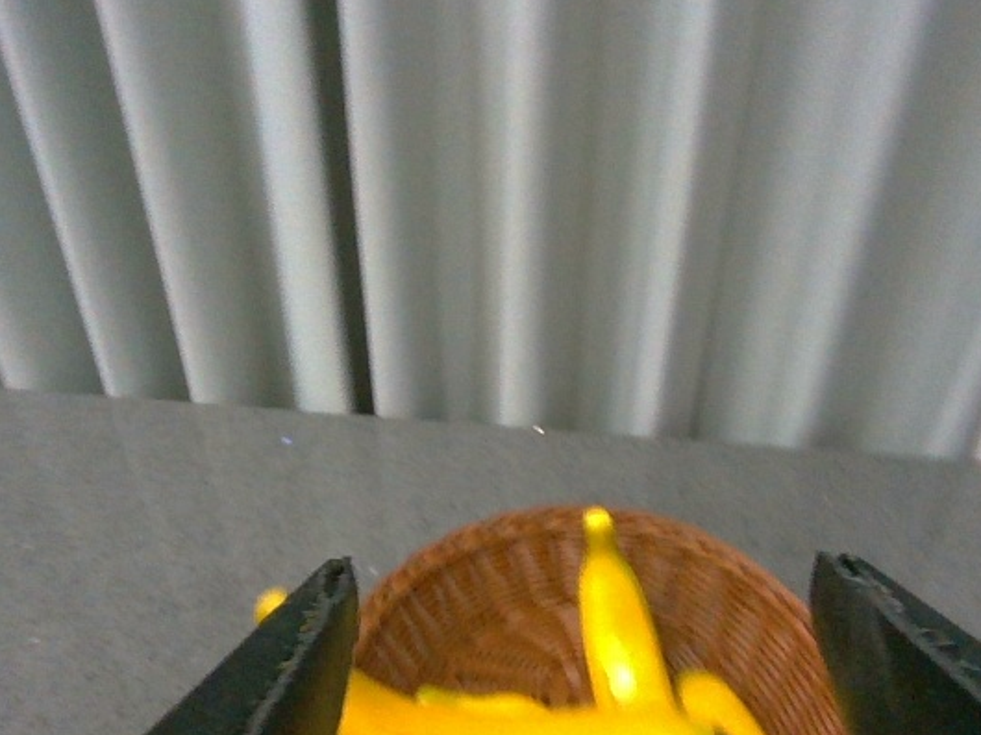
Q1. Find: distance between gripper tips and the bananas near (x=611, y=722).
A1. Close to 9.8 inches.

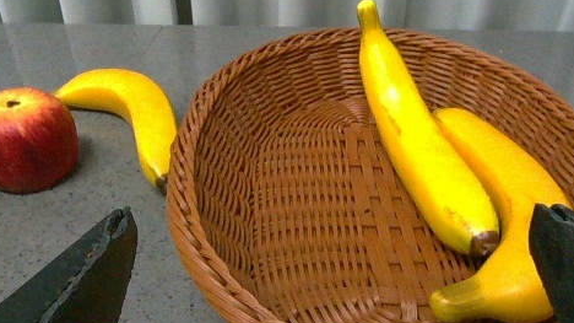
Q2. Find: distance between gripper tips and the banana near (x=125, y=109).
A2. Close to 13.0 inches.

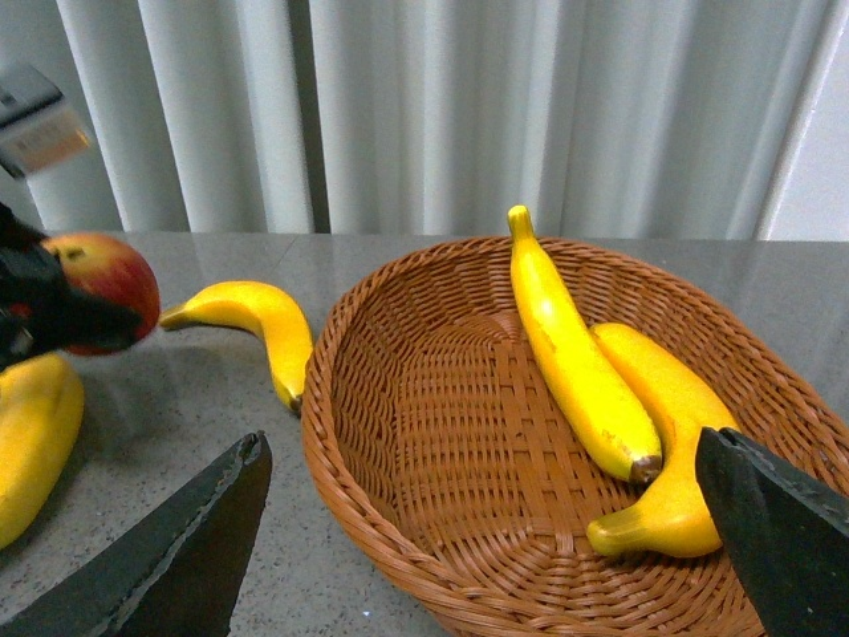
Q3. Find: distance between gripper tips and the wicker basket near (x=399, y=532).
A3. Close to 4.0 inches.

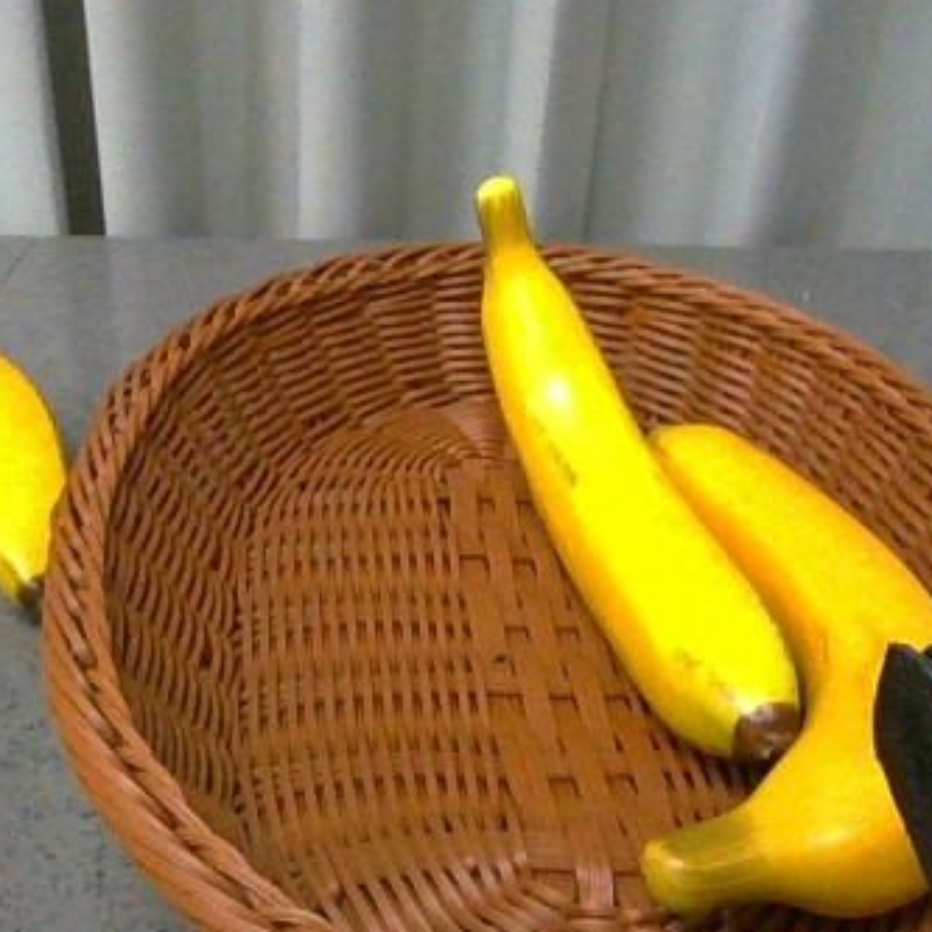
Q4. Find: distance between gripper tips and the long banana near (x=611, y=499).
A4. Close to 9.3 inches.

